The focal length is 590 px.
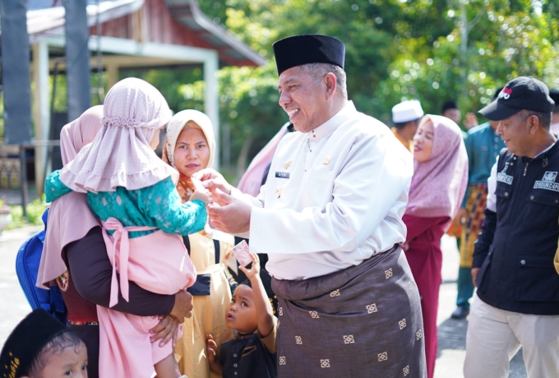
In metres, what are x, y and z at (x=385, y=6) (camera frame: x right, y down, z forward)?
(3.48, -6.02, 19.30)

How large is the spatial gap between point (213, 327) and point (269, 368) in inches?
14.2

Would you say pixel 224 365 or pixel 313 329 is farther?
pixel 224 365

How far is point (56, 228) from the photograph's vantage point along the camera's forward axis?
8.09 feet

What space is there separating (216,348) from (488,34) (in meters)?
11.1

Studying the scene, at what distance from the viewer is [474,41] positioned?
13023 mm

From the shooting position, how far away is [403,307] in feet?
8.43

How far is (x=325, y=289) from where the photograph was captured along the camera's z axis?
96.6 inches

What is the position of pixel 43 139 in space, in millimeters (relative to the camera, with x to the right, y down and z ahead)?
(-4501, -947, 11164)

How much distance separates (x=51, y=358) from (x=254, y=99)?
16173 millimetres

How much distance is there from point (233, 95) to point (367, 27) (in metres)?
4.70

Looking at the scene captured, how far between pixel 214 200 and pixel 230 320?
754mm

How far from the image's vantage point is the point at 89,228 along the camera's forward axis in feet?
7.89

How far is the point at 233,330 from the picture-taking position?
3.16 m

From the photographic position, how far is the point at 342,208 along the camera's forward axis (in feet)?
7.56

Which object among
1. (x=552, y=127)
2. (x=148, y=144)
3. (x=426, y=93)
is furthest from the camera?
(x=426, y=93)

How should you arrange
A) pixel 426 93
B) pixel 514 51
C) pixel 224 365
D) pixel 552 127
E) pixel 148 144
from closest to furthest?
pixel 148 144, pixel 224 365, pixel 552 127, pixel 514 51, pixel 426 93

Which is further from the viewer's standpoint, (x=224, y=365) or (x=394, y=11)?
(x=394, y=11)

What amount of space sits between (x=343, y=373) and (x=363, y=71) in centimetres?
1679

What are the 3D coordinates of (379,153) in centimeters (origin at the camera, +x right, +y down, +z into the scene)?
(41, -15, 243)

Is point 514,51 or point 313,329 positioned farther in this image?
point 514,51

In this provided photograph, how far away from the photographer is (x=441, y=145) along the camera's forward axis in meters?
4.10

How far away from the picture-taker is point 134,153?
2.33 m
